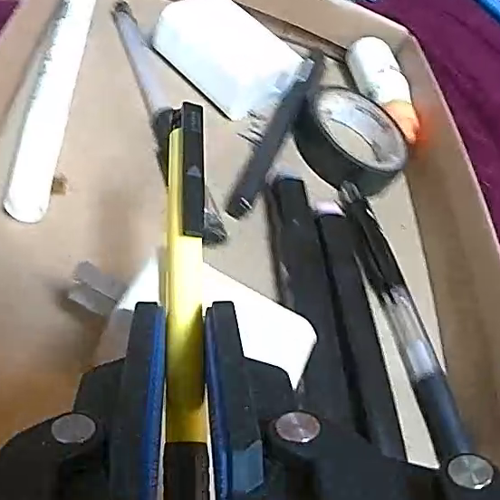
Would pulling the long white strip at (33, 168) to the left bring it closer to the centre of the photo?
1) no
2) yes
1
If this photo were turned upside down, which would then appear higher in it: the white charger block at (240, 66) or the long white strip?
1) the white charger block
2) the long white strip
2
If the white charger block at (240, 66) tows the long white strip behind it, which way is the pair heading in the image, right or left?
1) right
2) left
1
